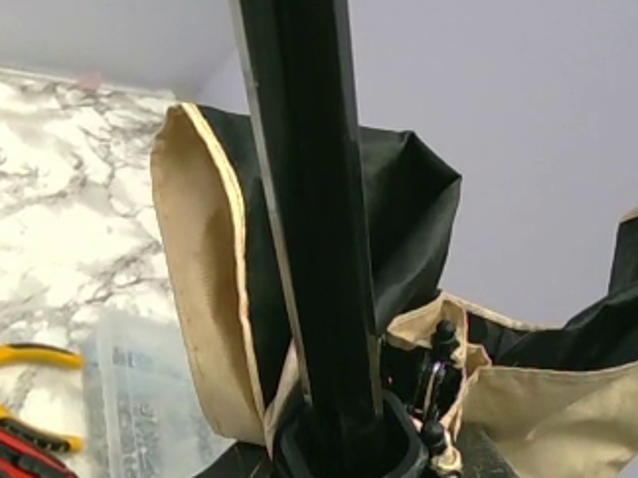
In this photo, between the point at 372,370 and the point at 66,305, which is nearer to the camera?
the point at 372,370

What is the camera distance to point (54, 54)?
31.06 inches

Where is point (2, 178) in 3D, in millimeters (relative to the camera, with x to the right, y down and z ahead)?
(-255, -46, 671)

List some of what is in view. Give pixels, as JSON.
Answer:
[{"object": "black runner ring", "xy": [346, 467]}]

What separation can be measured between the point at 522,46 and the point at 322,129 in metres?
0.748

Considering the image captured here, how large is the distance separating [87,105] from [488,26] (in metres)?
0.405

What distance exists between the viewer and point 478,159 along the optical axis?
804mm

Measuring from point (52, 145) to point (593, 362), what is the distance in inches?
26.48

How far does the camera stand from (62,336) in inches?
24.06

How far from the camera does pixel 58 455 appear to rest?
54.0cm

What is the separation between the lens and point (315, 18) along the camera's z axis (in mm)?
70

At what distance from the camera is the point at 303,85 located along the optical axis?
7.3cm

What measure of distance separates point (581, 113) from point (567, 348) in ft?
2.134

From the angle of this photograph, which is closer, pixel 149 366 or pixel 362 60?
pixel 149 366

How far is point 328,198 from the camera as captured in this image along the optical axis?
3.17 inches

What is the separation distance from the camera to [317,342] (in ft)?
0.307

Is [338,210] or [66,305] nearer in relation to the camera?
[338,210]

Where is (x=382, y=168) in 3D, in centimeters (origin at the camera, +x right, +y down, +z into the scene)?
(1.1, -1.2, 13.5)
